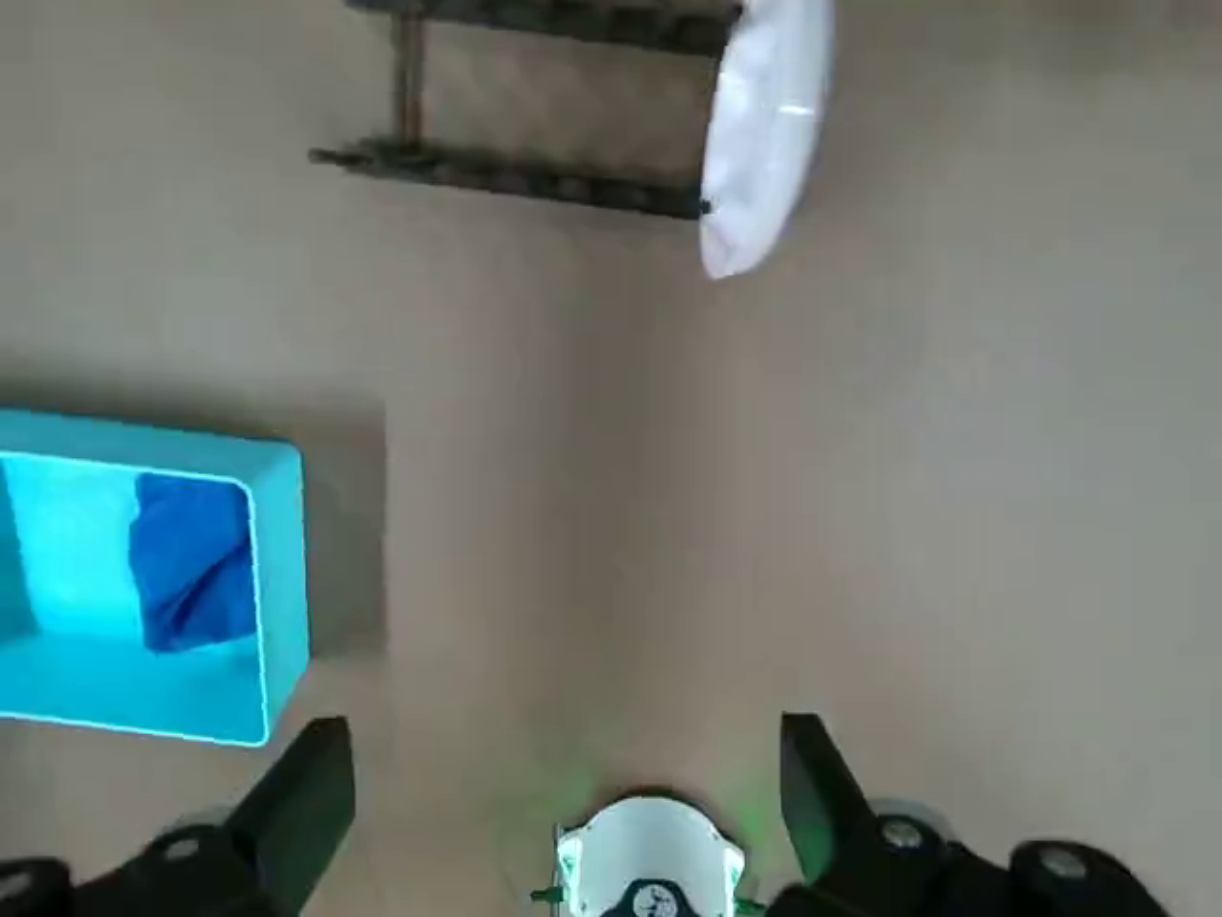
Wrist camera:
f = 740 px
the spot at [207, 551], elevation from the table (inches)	2.2
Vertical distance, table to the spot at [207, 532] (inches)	2.0
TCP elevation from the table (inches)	17.5
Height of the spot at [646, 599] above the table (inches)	0.0
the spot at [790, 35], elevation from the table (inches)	6.3
